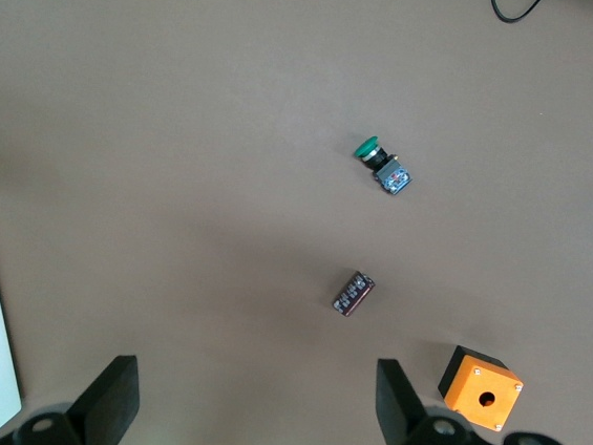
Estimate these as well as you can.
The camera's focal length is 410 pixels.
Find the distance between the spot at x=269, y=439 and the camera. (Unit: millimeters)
About 635 millimeters.
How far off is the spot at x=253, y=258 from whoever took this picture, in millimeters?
About 595 millimeters.
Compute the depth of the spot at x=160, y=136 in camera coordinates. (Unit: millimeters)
About 574 millimeters.
